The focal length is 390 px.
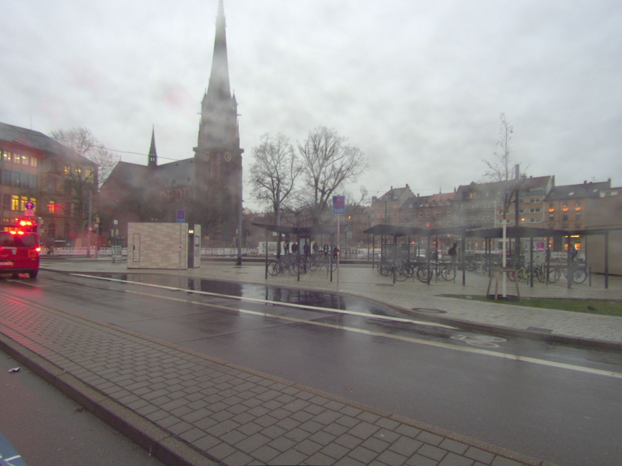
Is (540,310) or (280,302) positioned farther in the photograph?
(280,302)

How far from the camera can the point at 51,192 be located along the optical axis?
2503 inches

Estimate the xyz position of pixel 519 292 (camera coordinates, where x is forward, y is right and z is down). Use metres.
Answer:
(15.39, 7.96, 2.22)

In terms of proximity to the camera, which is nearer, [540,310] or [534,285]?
[540,310]

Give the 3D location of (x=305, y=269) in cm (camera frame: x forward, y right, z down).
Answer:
(2147, -34, 195)

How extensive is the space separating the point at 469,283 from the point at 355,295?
28.4 feet

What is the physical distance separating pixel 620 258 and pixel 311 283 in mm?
18711

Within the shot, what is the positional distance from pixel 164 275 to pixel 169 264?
0.73 metres

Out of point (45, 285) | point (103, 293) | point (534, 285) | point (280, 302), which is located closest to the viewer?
point (103, 293)

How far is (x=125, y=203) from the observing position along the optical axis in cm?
6596

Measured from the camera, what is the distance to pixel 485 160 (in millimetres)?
13179

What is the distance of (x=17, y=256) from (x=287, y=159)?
5736cm

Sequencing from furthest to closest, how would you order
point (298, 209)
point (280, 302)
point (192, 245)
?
point (298, 209) → point (192, 245) → point (280, 302)

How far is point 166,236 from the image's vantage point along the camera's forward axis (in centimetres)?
2290

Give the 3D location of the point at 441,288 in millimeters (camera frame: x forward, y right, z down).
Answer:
(16175, 5281, 2216)

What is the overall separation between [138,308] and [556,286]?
21.7 metres

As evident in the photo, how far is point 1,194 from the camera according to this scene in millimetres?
67604

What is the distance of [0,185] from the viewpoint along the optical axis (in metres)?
67.7

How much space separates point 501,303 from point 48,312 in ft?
36.9

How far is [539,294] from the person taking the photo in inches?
599

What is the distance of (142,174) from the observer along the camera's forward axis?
75151 millimetres

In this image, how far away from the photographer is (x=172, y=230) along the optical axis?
22877mm

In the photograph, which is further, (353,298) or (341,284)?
(341,284)
